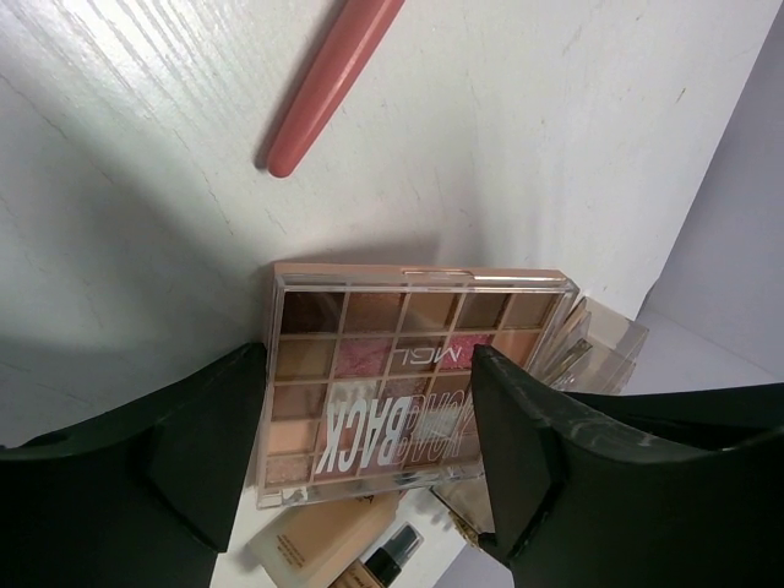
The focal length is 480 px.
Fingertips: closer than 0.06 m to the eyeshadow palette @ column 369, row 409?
Yes.
